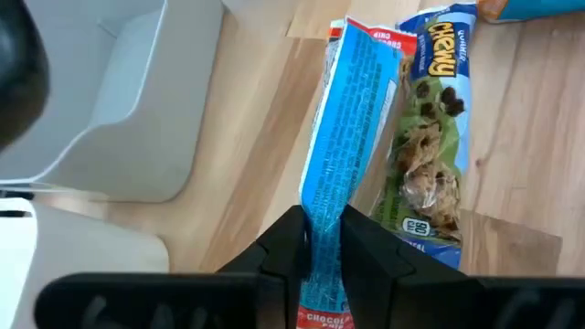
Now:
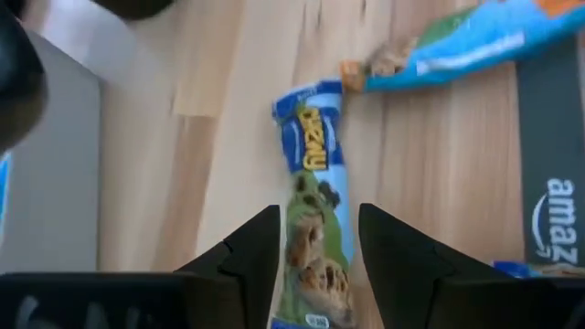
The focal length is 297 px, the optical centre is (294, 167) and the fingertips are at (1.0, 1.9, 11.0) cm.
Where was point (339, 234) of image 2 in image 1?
[456, 145]
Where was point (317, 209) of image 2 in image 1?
[433, 120]
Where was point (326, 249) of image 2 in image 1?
[440, 154]
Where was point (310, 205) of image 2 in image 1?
[424, 116]
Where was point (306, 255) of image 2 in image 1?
[416, 158]
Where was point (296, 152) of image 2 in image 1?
[421, 61]
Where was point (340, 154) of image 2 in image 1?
[467, 68]
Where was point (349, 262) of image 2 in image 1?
[462, 174]
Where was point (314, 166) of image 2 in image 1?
[441, 73]
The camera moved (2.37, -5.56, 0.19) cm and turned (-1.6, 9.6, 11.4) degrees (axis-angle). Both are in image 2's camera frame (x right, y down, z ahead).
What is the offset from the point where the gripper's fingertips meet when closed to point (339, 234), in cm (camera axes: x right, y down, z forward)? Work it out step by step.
Same point in image 1: (456, 145)
Lens distortion: small
Corrected for the turn = (456, 145) rotated by (1.6, -9.6, -11.4) degrees = (389, 114)
Shift in y = 114 - 234 = -120 px
Pixels from centre = 114 - 167 = -53 px
Depth = (focal length * move down - pixels from centre * move ahead) / shift = (297 * (-5.56) - (-53) * 0.19) / (-120) = (-1651.32 - (-10.07)) / (-120) = -1641.25 / (-120) = 13.7 cm
Right of the camera = (x - centre x) * depth / focal length = (339 - 294) * 13.7 / 297 = 2.1 cm
Down from the camera = (y - centre y) * depth / focal length = (234 - 167) * 13.7 / 297 = 3.1 cm
From the fingertips = (right, down, depth) - fingertips = (2.1, 3.1, 13.7) - (1.0, 1.9, 11.0) = (1.1, 1.2, 2.7) cm
If I closed now, would that point be between the fingertips? no
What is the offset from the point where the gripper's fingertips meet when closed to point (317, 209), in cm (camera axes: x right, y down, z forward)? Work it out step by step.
Same point in image 1: (433, 120)
Lens distortion: small
Corrected for the turn = (433, 120) rotated by (1.6, -9.6, -11.4) degrees = (365, 94)
Shift in y = 94 - 209 = -115 px
Pixels from centre = 94 - 167 = -73 px
Depth = (focal length * move down - pixels from centre * move ahead) / shift = (297 * (-5.56) - (-73) * 0.19) / (-115) = (-1651.32 - (-13.87)) / (-115) = -1637.45 / (-115) = 14.2 cm
Right of the camera = (x - centre x) * depth / focal length = (317 - 294) * 14.2 / 297 = 1.1 cm
Down from the camera = (y - centre y) * depth / focal length = (209 - 167) * 14.2 / 297 = 2.0 cm
From the fingertips = (right, down, depth) - fingertips = (1.1, 2.0, 14.2) - (1.0, 1.9, 11.0) = (0.1, 0.1, 3.2) cm
If I closed now, would that point be between the fingertips? no
